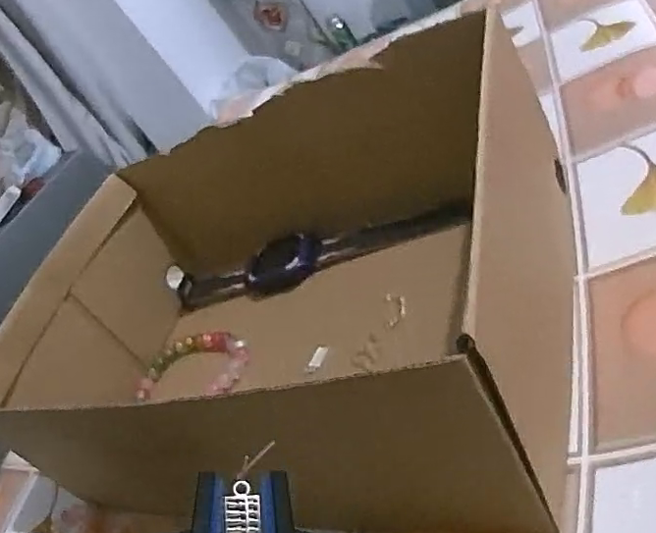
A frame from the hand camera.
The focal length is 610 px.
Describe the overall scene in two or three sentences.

An open cardboard box sits on a surface with a tile-like pattern decorated with yellow leaves. Inside it are a dark watch with a strap, a beaded bracelet and a few tiny pieces of what looks like jewelry. Gripper jaws at the bottom of the view hold a small silver-coloured piece, and there is grey fabric in the background.

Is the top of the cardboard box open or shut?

The top of the box is open.

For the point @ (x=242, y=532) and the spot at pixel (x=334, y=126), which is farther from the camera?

The spot at pixel (x=334, y=126).

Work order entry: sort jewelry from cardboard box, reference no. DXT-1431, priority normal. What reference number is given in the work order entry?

The reference number is DXT-1431.

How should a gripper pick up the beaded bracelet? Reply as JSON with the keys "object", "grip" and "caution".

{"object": "beaded bracelet", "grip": "pinch a section of the beads gently from above", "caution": "avoid pulling hard, as the string could snap"}

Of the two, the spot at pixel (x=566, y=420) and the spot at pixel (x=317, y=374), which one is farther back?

The spot at pixel (x=317, y=374).

